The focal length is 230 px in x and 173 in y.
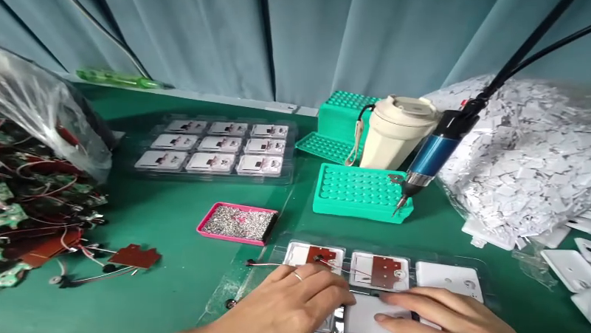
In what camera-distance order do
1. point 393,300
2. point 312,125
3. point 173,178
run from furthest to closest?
point 312,125 → point 173,178 → point 393,300

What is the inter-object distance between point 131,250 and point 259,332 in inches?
8.79

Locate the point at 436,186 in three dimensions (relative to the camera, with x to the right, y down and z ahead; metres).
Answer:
(0.237, 0.045, 0.375)

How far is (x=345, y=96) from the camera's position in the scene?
49.6 centimetres

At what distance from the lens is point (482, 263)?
9.75 inches

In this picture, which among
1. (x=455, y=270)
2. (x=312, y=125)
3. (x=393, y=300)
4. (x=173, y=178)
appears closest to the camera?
(x=393, y=300)

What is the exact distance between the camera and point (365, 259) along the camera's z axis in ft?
0.845

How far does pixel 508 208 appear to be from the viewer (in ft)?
0.957

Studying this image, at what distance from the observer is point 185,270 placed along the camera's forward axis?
0.259 m

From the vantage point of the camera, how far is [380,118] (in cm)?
33.2

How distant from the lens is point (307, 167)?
1.389ft

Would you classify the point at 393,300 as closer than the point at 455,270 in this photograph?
Yes

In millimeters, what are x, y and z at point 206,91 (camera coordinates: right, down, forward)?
(-224, -244, 687)

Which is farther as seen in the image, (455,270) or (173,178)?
(173,178)

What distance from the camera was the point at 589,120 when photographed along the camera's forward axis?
31.0cm

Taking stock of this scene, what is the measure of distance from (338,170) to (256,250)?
0.631 feet

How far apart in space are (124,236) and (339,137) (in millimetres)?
434

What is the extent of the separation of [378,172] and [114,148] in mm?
445

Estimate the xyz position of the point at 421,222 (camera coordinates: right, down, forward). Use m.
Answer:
(0.190, 0.111, 0.323)

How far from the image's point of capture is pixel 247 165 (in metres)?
0.402

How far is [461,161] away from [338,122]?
0.239 meters

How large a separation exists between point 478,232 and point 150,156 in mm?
539
